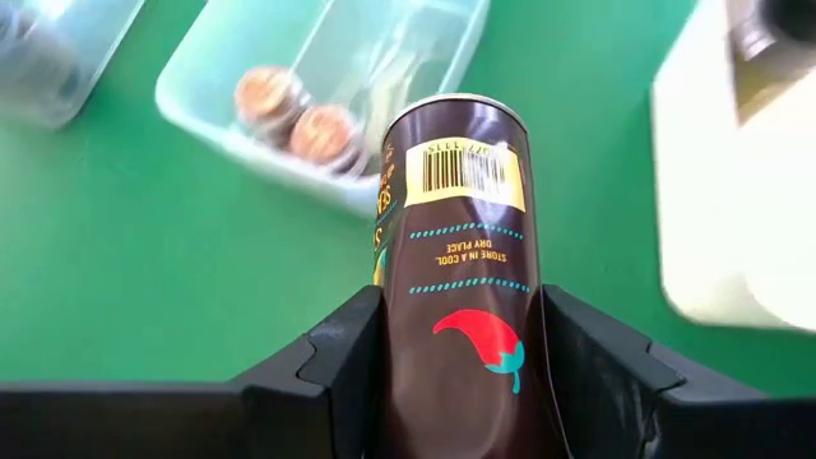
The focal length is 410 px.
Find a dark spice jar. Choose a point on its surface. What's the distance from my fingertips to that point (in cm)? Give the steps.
Where the fingertips would meet: at (450, 305), depth ≈ 11.0 cm
Dark spice jar: at (468, 402), depth ≈ 7.6 cm
Forward = object depth − fingertip depth = 7.6 − 11.0 = -3.4 cm
Right of the fingertips ≈ 0.0 cm
Down from the fingertips ≈ 1.2 cm
Total distance = √(forward² + right² + down²) = √((-3.4)² + 0.0² + 1.2²) = 3.6 cm
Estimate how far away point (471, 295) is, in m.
0.09
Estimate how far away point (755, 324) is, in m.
0.19
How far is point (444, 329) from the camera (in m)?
0.08
